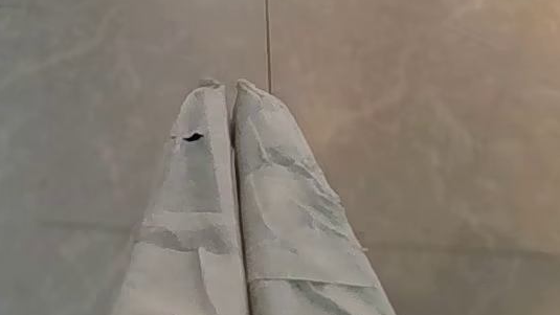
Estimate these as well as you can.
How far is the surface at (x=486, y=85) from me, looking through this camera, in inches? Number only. 46.4
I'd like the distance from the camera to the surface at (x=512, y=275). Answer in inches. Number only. 36.4
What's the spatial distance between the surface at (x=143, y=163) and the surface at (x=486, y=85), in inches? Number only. 22.9
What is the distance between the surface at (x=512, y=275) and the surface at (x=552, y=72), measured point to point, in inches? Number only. 17.6
